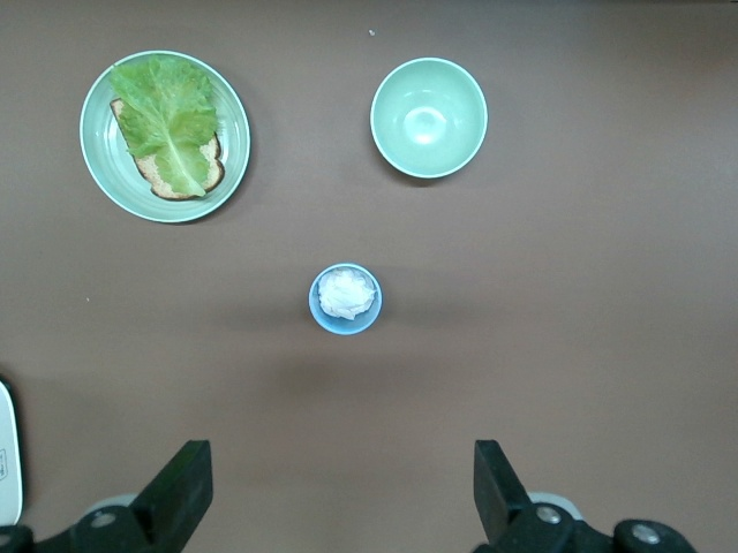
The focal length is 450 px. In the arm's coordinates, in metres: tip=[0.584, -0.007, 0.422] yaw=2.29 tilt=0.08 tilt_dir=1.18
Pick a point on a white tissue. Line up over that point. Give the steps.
White tissue: at (347, 290)
Where the gripper would land: (352, 285)
Error right in the picture ≈ -0.006 m
Error up in the picture ≈ -0.007 m
Picture right, in the arm's axes = (cos(yaw), sin(yaw)) = (cos(2.29), sin(2.29)) = (-0.659, 0.752)
Picture up, in the arm's axes = (-sin(yaw), cos(yaw)) = (-0.752, -0.659)
Move = error right * picture right + error up * picture up = -0.006 * (-0.659, 0.752) + (-0.007) * (-0.752, -0.659) = (0.009, 0.000) m
New position = tip + move = (0.584, -0.007) + (0.009, 0.000) = (0.593, -0.007) m
Distance to move = sqrt(0.009^2 + 0.000^2) = 0.009 m
Lined up to begin with (within 0.02 m)? 0.009 < 0.02, so yes
